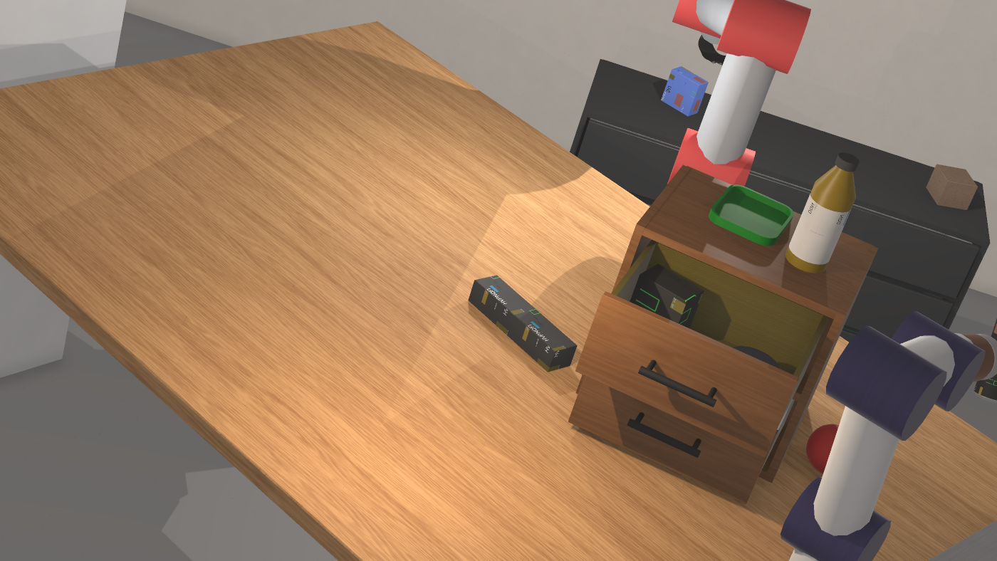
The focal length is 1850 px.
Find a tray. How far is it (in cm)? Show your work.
Pixel: (751, 215)
Endpoints: (718, 200), (784, 229)
Apparent size = sqrt((784 - 718)**2 + (229 - 200)**2) = 72 px
Physical size ~ 10.5 cm
Depth = focal length * physical size / apparent size = 1850 * 10.5 / 72 = 269.8 cm
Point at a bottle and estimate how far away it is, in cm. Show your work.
Pixel: (824, 216)
Endpoints: (802, 269), (850, 154)
Apparent size = sqrt((850 - 802)**2 + (269 - 154)**2) = 125 px
Physical size ~ 17.7 cm
Depth = focal length * physical size / apparent size = 1850 * 17.7 / 125 = 262.0 cm
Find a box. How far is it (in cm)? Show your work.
Pixel: (522, 323)
Endpoints: (509, 336), (534, 308)
Apparent size = sqrt((534 - 509)**2 + (336 - 308)**2) = 38 px
Physical size ~ 5.8 cm
Depth = focal length * physical size / apparent size = 1850 * 5.8 / 38 = 282.4 cm
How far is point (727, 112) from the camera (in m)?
2.977
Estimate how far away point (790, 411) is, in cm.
281.4
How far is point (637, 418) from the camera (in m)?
2.560
